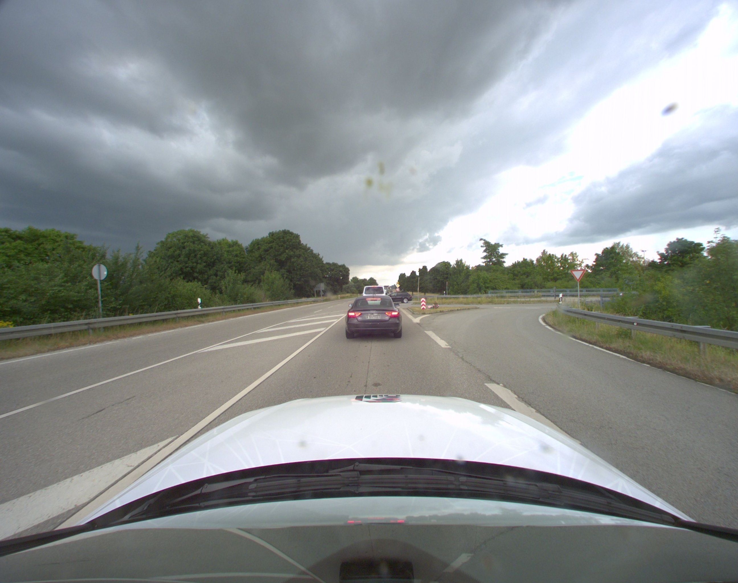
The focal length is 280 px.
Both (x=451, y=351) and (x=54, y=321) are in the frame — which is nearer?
(x=451, y=351)

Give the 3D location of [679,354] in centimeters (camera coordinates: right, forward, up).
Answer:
(631, 570, -132)

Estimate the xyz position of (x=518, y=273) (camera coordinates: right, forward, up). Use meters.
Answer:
(33.21, 63.53, 3.83)

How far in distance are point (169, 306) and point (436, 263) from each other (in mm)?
63939

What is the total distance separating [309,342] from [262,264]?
38.0 meters

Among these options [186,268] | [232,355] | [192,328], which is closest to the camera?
[232,355]

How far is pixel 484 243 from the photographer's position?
48.0m

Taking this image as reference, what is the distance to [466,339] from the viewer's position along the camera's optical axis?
8426 mm

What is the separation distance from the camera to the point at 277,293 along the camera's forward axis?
3094 cm

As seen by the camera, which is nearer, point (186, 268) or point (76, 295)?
point (76, 295)

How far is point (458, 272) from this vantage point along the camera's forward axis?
2462 inches

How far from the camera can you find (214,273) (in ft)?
122

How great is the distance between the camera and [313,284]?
4663 centimetres

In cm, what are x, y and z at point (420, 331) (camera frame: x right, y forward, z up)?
(172, 1022, -153)

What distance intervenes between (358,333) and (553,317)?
9.40 meters

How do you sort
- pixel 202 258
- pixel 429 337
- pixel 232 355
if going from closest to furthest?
pixel 232 355 → pixel 429 337 → pixel 202 258

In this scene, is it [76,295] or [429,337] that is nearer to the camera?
[429,337]

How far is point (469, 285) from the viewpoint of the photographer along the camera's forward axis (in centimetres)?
4853

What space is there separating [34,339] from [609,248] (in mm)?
64939

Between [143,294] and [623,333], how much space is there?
18615 millimetres

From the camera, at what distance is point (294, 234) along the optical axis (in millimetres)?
46259

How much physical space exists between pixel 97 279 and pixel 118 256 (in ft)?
7.43

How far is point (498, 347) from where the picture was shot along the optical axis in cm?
730
